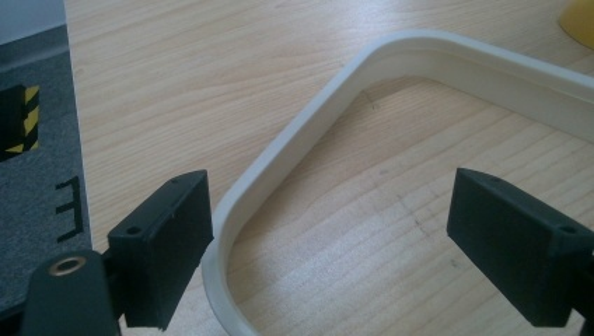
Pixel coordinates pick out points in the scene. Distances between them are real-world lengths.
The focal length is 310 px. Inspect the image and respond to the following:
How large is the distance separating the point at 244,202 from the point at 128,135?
0.328 ft

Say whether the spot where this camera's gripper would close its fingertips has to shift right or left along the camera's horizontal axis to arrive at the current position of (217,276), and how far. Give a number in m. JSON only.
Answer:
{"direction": "left", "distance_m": 0.041}

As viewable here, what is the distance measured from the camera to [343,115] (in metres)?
0.179

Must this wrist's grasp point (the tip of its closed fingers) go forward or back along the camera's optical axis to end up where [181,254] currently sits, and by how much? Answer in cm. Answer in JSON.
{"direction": "back", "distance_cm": 3.8}

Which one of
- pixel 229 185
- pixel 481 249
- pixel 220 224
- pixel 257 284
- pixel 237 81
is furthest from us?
pixel 237 81

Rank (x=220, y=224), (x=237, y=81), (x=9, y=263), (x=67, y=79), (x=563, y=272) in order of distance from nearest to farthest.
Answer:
(x=563, y=272) < (x=220, y=224) < (x=237, y=81) < (x=9, y=263) < (x=67, y=79)

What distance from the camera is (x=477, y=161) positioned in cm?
15.6

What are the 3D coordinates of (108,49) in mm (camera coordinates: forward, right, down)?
(231, -145, -91)

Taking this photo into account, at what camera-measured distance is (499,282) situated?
78 millimetres

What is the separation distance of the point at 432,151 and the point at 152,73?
0.626 feet

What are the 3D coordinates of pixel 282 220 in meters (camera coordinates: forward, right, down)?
(0.149, -0.008, 0.026)

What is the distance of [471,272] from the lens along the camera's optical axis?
13.0 cm

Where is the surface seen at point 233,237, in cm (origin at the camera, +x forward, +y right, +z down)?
(14.2, -3.0, 3.2)

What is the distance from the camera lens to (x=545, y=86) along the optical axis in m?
0.148

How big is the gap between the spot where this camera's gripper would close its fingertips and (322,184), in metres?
0.044

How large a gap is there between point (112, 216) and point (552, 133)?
237 millimetres

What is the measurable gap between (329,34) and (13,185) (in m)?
1.143

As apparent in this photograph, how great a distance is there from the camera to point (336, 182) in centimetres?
15.7

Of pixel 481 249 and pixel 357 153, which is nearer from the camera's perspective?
pixel 481 249

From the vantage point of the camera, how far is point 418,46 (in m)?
0.166

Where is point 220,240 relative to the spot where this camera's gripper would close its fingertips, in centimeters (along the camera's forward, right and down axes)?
(0.2, -3.9, 2.0)

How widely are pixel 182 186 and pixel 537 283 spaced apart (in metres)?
0.088

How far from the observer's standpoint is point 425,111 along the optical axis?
17.6 cm

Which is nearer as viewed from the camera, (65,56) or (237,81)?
(237,81)

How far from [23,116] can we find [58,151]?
24.4 centimetres

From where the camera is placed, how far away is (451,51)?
0.162 meters

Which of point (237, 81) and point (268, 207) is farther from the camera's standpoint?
point (237, 81)
